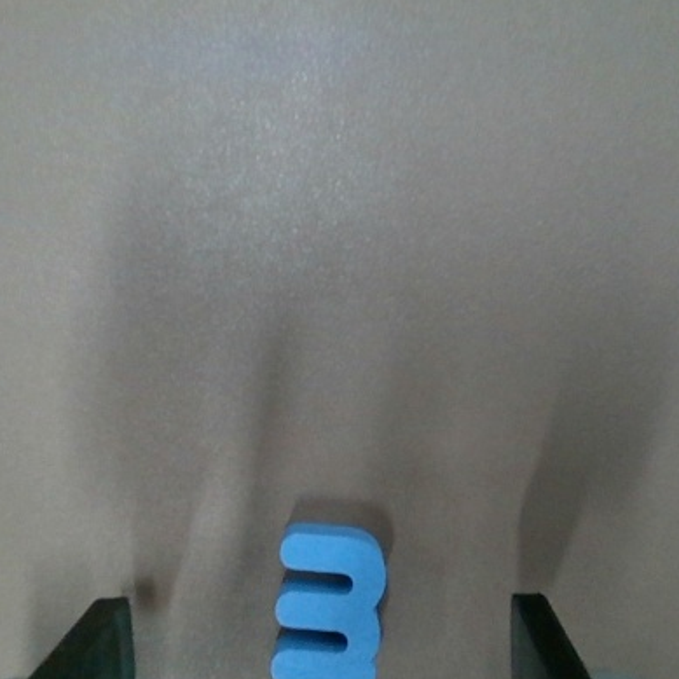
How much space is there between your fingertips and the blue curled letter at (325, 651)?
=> 13 millimetres
